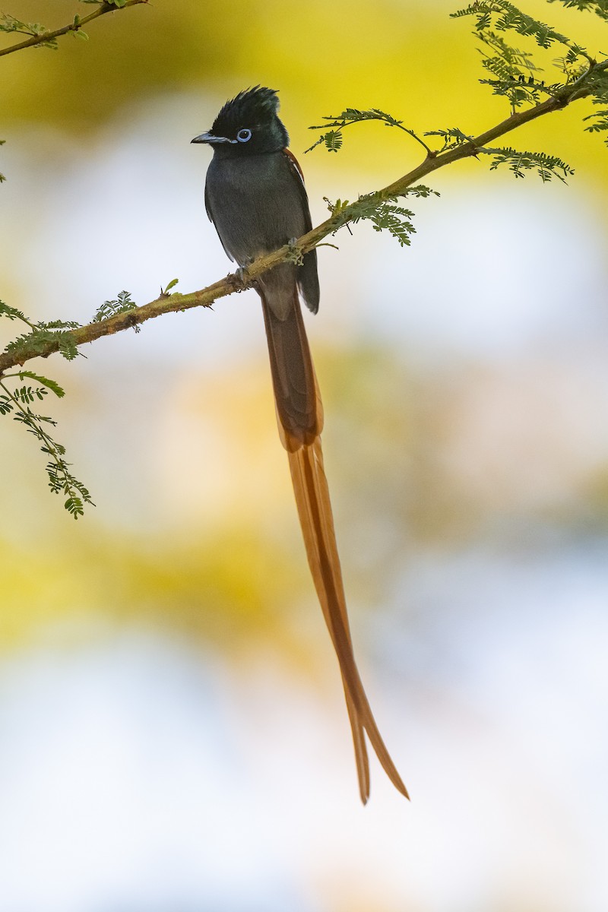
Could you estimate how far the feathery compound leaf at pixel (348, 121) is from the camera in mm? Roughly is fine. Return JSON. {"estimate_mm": 530}
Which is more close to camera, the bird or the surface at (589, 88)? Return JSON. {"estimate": "surface at (589, 88)"}
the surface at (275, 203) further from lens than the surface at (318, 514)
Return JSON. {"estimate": true}
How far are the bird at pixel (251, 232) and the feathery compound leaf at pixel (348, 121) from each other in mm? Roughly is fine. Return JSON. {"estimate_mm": 172}
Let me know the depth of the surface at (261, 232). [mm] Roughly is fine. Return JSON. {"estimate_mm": 694}
